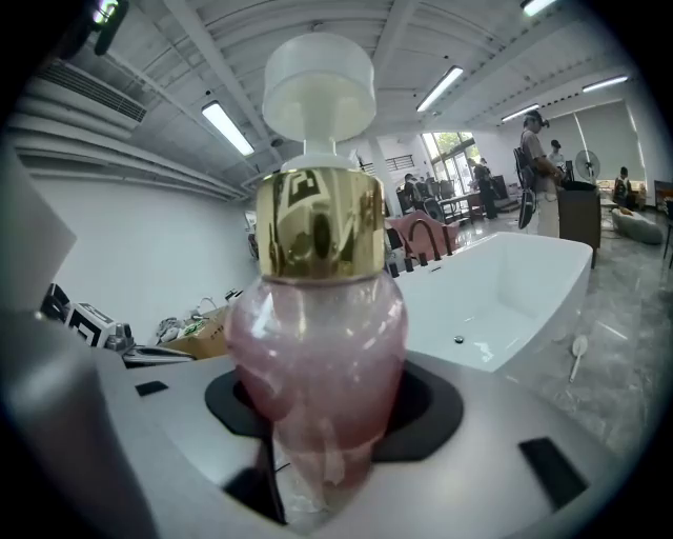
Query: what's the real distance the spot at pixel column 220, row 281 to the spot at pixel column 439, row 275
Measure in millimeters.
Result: 3247 millimeters
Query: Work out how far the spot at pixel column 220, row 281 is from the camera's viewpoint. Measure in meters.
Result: 2.547 meters
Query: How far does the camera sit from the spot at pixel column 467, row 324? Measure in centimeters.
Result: 87.6 centimeters
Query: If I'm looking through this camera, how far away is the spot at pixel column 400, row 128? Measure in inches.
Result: 115.6 inches
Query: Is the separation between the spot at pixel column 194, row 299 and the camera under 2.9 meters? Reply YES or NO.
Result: YES
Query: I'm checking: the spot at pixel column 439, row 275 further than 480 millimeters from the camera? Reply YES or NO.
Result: YES
